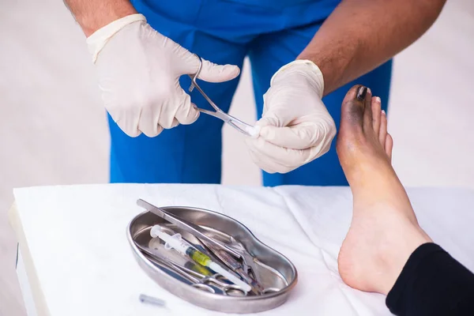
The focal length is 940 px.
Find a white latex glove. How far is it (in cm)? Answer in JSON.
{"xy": [147, 76], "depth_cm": 118.1}
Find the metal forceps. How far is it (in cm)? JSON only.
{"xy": [218, 110], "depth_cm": 121.5}
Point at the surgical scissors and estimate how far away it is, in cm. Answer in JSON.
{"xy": [193, 274], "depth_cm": 109.1}
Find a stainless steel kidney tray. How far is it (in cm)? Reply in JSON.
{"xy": [221, 231], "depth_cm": 119.5}
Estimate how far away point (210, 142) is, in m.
1.532
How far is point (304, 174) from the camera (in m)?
1.531
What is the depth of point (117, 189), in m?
1.295
